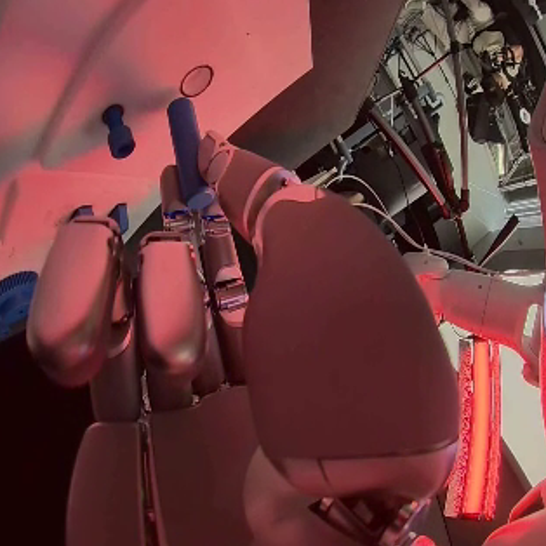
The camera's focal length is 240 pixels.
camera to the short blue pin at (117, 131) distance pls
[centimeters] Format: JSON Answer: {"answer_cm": 9.0}
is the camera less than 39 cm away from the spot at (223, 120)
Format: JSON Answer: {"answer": true}
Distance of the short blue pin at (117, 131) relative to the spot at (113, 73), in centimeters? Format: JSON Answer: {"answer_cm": 2.3}
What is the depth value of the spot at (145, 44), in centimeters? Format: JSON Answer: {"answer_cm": 7.2}
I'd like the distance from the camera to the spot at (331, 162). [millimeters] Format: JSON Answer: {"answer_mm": 1482}
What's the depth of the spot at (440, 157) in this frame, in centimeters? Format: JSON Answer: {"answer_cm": 51.8}
